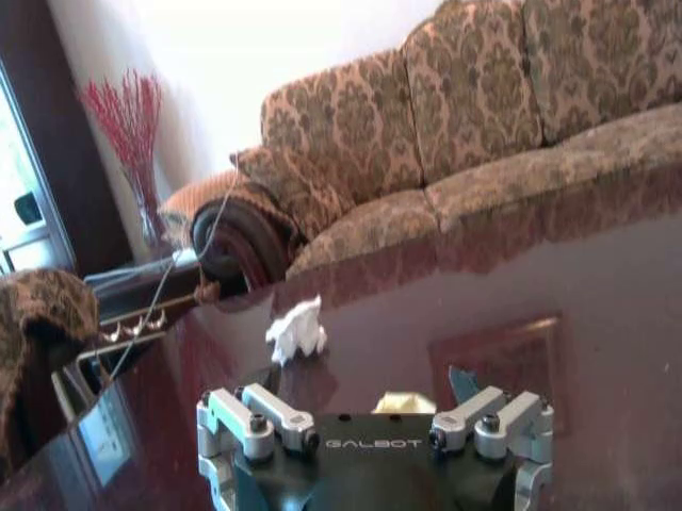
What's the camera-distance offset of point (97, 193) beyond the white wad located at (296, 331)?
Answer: 1.65 m.
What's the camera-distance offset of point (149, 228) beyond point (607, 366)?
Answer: 1.70 m.
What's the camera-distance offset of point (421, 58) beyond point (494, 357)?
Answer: 1.26 m.
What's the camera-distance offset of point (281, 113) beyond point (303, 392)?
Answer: 1.30 m.
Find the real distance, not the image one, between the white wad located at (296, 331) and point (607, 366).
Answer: 0.30 m.
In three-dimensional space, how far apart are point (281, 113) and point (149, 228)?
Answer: 0.95 m.
